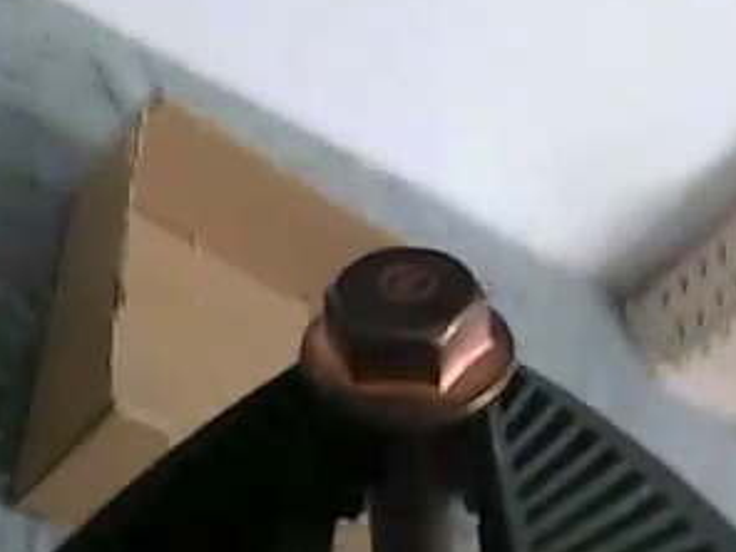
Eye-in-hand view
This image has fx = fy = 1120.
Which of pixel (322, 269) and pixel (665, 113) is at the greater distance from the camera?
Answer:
Pixel (665, 113)
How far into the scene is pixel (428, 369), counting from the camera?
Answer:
11.7cm
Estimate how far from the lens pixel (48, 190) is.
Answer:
41.6cm
